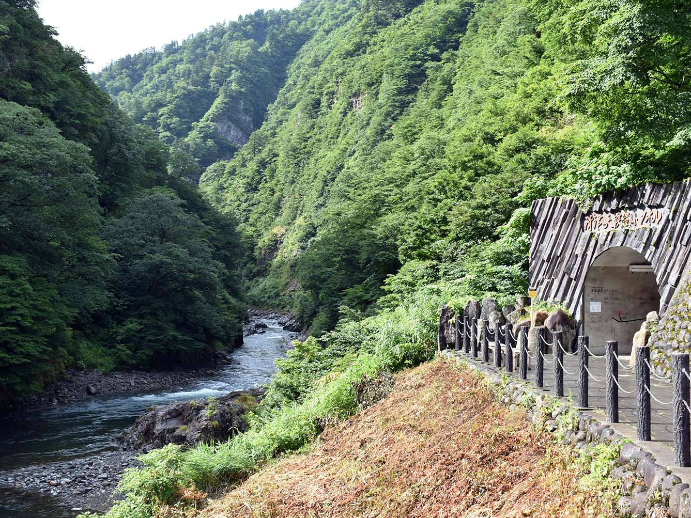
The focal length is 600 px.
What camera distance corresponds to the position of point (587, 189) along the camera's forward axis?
13.6 m

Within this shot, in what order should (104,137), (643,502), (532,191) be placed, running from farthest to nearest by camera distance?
(104,137), (532,191), (643,502)

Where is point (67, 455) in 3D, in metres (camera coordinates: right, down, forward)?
(-7.85, 5.54, 16.87)

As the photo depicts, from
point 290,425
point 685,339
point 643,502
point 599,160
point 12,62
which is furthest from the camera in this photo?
point 12,62

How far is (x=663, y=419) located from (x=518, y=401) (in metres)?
2.23

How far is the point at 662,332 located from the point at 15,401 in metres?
22.4

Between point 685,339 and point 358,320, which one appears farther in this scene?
point 358,320

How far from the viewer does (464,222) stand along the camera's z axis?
75.3 feet

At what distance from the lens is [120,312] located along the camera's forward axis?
111 ft

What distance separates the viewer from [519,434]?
7.51 m

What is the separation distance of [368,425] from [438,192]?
2003cm

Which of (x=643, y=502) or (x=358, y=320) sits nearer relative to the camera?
(x=643, y=502)

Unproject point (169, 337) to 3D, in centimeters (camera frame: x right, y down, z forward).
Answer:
(-952, 424, 3230)

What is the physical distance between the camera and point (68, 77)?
39.6 m

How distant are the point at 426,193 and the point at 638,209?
1977 centimetres

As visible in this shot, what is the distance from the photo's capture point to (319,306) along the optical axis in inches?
1583

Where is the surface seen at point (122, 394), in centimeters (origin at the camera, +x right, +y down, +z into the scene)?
(-990, 601, 2656)

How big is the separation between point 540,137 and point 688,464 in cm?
2177

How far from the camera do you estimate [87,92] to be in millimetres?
44252

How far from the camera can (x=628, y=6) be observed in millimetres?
12670

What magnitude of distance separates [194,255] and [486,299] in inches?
1079

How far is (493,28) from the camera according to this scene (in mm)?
61480

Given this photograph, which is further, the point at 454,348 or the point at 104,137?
the point at 104,137
